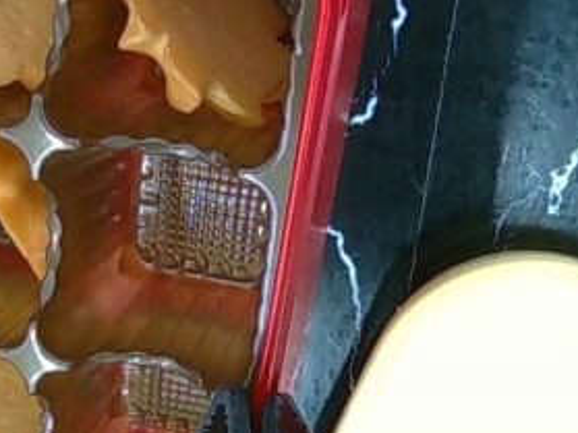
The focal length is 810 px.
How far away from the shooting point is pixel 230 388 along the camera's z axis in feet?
0.466

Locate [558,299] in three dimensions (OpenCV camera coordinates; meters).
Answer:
(0.059, 0.018, 0.177)

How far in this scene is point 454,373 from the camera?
7.33 inches

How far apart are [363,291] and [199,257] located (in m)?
0.039

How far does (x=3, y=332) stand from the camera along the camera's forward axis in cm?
17.2

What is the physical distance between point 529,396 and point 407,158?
6.2 cm

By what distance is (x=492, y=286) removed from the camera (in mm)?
177

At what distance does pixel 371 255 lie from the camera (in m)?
0.188

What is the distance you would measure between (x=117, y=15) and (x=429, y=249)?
84 mm

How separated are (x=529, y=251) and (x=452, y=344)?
2.7 centimetres

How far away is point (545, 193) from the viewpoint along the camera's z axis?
0.179 metres

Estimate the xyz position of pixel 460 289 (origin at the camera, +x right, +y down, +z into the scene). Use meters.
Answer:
(0.037, 0.016, 0.177)

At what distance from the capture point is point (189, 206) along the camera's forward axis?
0.595 feet

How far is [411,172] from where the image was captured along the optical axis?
182 mm

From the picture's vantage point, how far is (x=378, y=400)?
19.2 cm

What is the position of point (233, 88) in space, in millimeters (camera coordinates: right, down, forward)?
(-10, -23, 150)
